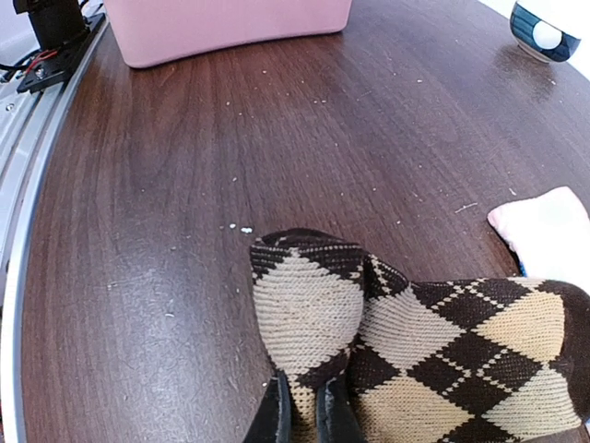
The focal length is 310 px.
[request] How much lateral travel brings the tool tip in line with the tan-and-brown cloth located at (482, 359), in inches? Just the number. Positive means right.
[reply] 2.7
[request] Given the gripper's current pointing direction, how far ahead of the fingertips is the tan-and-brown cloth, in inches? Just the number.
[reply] 0.2
